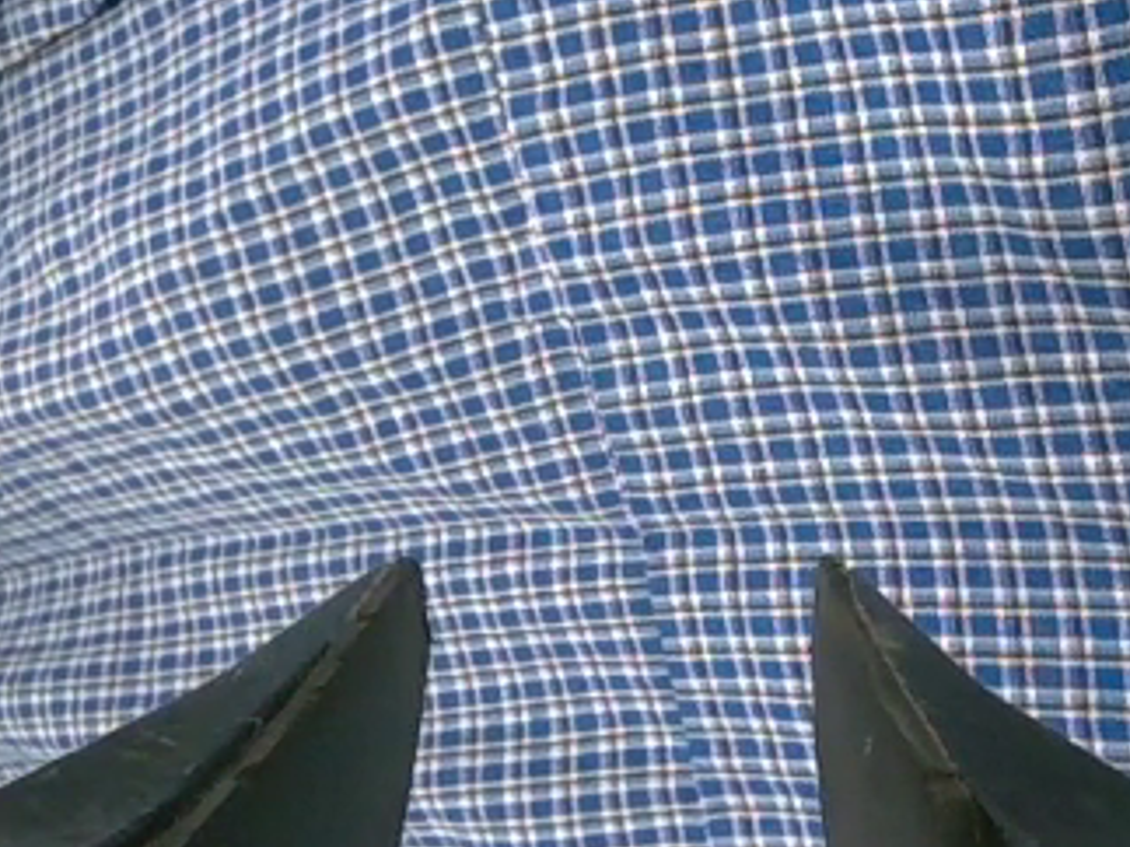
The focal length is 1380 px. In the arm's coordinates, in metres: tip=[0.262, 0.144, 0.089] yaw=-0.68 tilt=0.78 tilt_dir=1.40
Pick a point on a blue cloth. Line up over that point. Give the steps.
Blue cloth: pixel (1058, 113)
Where the gripper would land: (854, 451)
Offset right in the picture ≈ 0.028 m
Offset up in the picture ≈ 0.052 m
Picture right, in the arm's axes = (cos(yaw), sin(yaw)) = (cos(-0.68), sin(-0.68)) = (0.778, -0.629)
Picture up, in the arm's axes = (-sin(yaw), cos(yaw)) = (0.629, 0.778)
Move = offset right × picture right + offset up × picture up = 0.028 × (0.778, -0.629) + 0.052 × (0.629, 0.778) = (0.054, 0.023) m
New position = tip + move = (0.262, 0.144) + (0.054, 0.023) = (0.316, 0.167) m
Distance to move = √(0.054² + 0.023²) = 0.059 m
Lined up already (within 0.02 m)? 0.059 ≥ 0.02, so no
